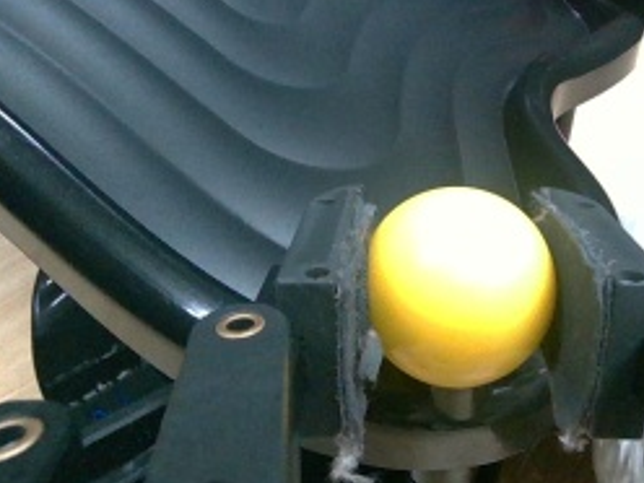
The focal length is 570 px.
- For a 4 cm opening, is the yellow ball narrow enough?
- Yes.
